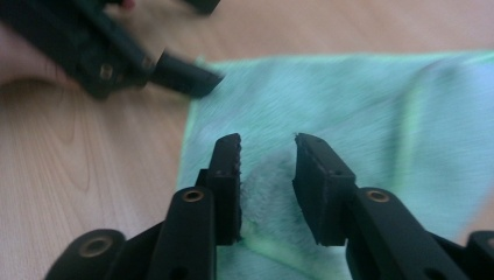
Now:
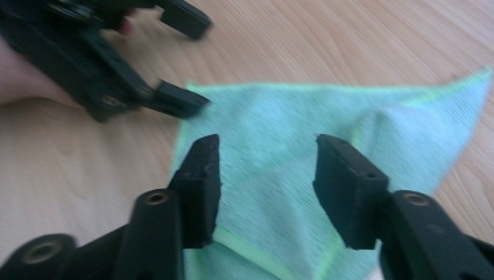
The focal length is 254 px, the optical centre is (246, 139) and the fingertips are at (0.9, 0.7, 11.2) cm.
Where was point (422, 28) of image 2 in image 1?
out of view
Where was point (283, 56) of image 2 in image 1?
[304, 25]
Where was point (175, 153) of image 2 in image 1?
[185, 138]
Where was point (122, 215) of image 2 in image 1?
[127, 208]
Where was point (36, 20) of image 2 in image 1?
out of view
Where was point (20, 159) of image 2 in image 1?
[18, 149]
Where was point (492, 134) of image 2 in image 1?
out of view
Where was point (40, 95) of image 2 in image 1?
[32, 74]
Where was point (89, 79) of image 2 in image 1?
[81, 47]
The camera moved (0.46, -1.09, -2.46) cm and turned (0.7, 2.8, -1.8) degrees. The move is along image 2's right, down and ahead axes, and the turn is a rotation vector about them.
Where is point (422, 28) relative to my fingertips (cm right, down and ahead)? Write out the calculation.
Same point in image 1: out of view, so can't triangulate
Depth by eye ≈ 22.5 cm
Right of the camera = (x − centre x) × depth ÷ focal length = (422 − 246) × 22.5 ÷ 254 = 15.6 cm
Down from the camera = (y − centre y) × depth ÷ focal length = (28 − 139) × 22.5 ÷ 254 = -9.8 cm
From the fingertips = (right, down, depth) − fingertips = (15.6, -9.8, 22.5) − (0.9, 0.7, 11.2) = (14.7, -10.5, 11.3) cm
Between the fingers? no
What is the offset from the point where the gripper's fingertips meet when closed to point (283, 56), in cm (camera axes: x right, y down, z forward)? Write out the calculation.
Same point in image 1: (304, 25)
Lens distortion: small
Corrected for the turn = (304, 25) rotated by (-0.7, -2.8, 1.8) degrees = (294, 31)
Shift in y = 31 − 56 = -25 px
Pixels from centre = 31 − 139 = -108 px
Depth = (focal length × move down − pixels from centre × move ahead) ÷ shift = (254 × (-1.09) − (-108) × (-2.46)) ÷ (-25) = (-276.86 − 265.68) ÷ (-25) = -542.54 ÷ (-25) = 21.7 cm
Right of the camera = (x − centre x) × depth ÷ focal length = (283 − 246) × 21.7 ÷ 254 = 3.2 cm
Down from the camera = (y − centre y) × depth ÷ focal length = (56 − 139) × 21.7 ÷ 254 = -7.1 cm
From the fingertips = (right, down, depth) − fingertips = (3.2, -7.1, 21.7) − (0.9, 0.7, 11.2) = (2.3, -7.8, 10.5) cm
Between the fingers? no
